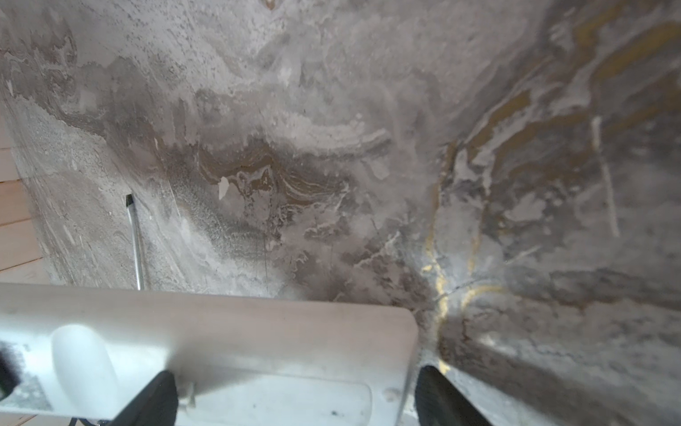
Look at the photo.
How much farther from the viewer is the spot at pixel [127, 190] than the point at [279, 404]? (Unit: cm) Number only.
10.9

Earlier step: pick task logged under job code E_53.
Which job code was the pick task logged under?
E_53

In three-dimensional space, how far apart are the spot at pixel [116, 189] and the point at [279, 404]? (Unit: cm) Number only.
21.0

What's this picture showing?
A close-up of a long white object and a thin stick with a dark tip against a gray, gold-veined marbled surface.

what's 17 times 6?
102

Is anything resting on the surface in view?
Yes, there is.

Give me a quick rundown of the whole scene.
A gray marbled surface with white streaks and gold veining fills most of the view. A long white plastic-looking object crosses the lower left, with dark rounded tips at the bottom edge. A thin, light stick with a dark end lies behind it, and pale wood-like planks show at the far left.

